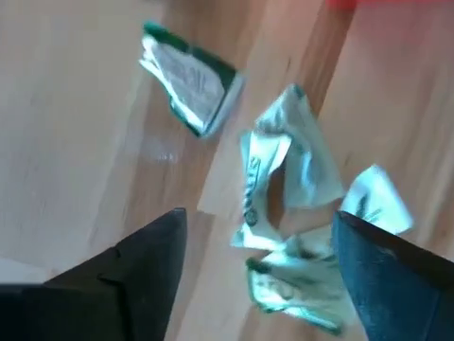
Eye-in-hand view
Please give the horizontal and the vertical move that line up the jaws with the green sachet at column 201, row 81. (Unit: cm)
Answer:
left 2.6; up 4.7
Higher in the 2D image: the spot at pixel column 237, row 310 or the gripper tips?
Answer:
the gripper tips
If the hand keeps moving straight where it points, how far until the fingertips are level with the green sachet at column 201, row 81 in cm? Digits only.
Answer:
4.8
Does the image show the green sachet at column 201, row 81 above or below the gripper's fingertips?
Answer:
above
